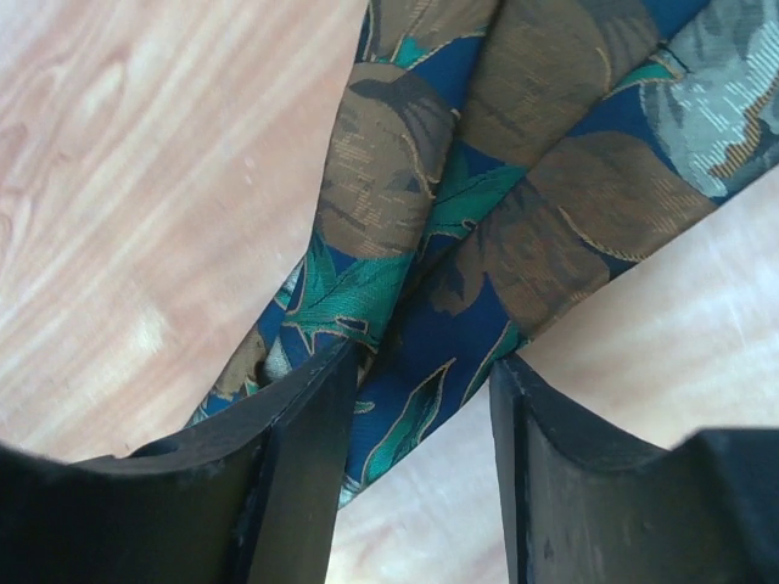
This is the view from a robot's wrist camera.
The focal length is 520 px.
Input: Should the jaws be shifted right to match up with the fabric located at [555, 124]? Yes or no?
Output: Yes
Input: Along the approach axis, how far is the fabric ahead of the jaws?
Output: About 3.1 cm
